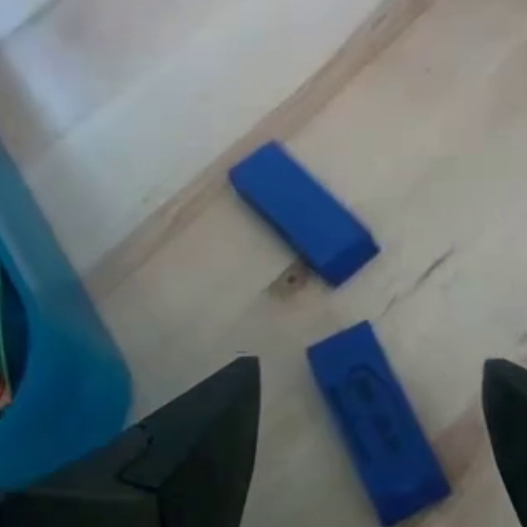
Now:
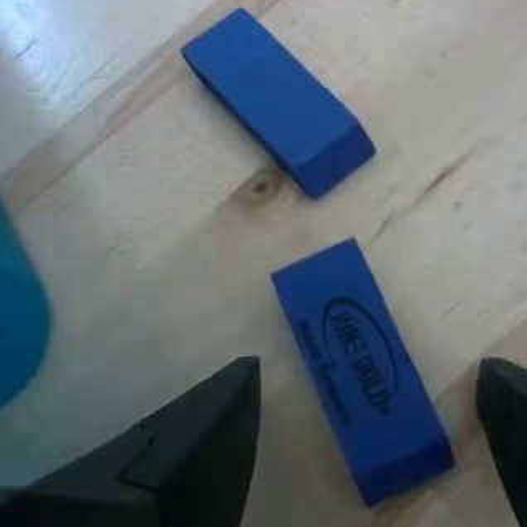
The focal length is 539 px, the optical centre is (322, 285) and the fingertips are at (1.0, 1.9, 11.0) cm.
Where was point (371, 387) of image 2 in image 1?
[384, 434]
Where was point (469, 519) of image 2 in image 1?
out of view
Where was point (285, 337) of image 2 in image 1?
[317, 399]
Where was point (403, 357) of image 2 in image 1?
[407, 410]
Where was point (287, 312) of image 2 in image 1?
[318, 379]
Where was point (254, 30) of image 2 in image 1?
[285, 158]
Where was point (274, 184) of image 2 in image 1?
[302, 277]
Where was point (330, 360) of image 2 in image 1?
[353, 414]
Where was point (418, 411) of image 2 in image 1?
[420, 451]
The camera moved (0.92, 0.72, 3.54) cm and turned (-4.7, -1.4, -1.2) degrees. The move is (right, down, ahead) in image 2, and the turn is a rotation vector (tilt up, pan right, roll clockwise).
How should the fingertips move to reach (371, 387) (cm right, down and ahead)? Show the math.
In image 1: (384, 434)
Lens distortion: small
Without the rotation = (384, 434) rotated by (4.7, 1.4, 1.2) degrees = (393, 389)
Parallax in x = 393 - 371 = 22 px
Pixels from centre = 393 - 322 = 71 px
Depth = (focal length * move right - pixels from centre * move ahead) / parallax = (539 * 0.92 - 71 * 3.54) / 22 = (495.88 - 251.34) / 22 = 244.54 / 22 = 11.1 cm
Right of the camera = (x - centre x) * depth / focal length = (371 - 322) * 11.1 / 539 = 1.0 cm
Down from the camera = (y - centre y) * depth / focal length = (387 - 285) * 11.1 / 539 = 2.1 cm
Offset = (right, down, depth) - fingertips = (1.0, 2.1, 11.1) - (1.0, 1.9, 11.0) = (0.0, 0.2, 0.1) cm
Is that point where the fingertips would close? yes
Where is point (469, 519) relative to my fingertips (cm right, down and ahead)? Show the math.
In image 1: out of view, so can't triangulate
Depth ≈ 10.4 cm
Right of the camera = (x - centre x) * depth / focal length = (469 - 322) * 10.4 / 539 = 2.8 cm
Down from the camera = (y - centre y) * depth / focal length = (519 - 285) * 10.4 / 539 = 4.5 cm
Offset = (right, down, depth) - fingertips = (2.8, 4.5, 10.4) - (1.0, 1.9, 11.0) = (1.8, 2.6, -0.6) cm
Is that point where the fingertips would close? no
